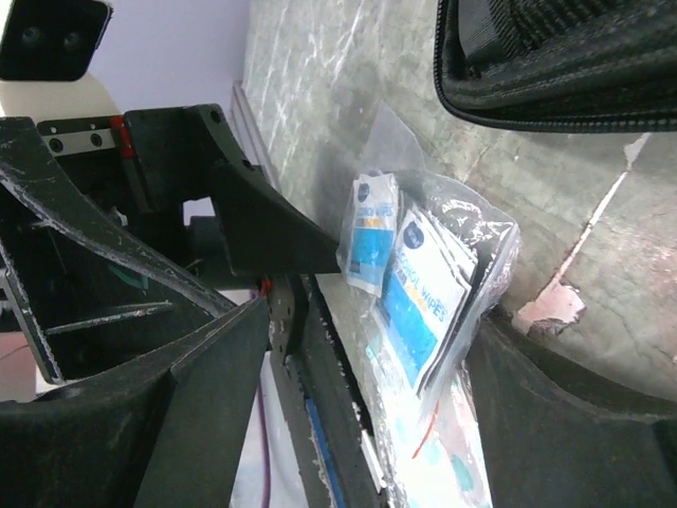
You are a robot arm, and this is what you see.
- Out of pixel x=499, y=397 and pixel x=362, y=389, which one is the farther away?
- Pixel x=362, y=389
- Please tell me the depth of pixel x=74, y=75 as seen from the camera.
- 22.2 cm
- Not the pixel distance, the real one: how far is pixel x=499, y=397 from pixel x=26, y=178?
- 16.7 cm
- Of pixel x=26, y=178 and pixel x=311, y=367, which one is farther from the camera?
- Pixel x=311, y=367
